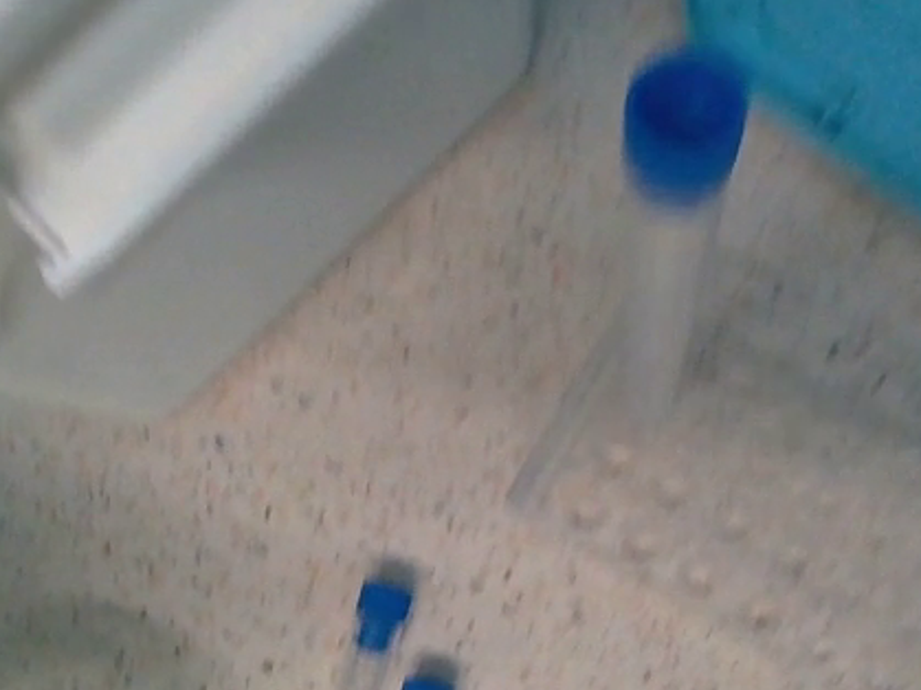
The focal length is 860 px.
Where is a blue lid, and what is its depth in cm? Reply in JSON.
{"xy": [689, 99], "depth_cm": 10.6}
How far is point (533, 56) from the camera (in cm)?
28.6
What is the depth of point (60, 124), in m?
0.14
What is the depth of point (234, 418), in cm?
28.4
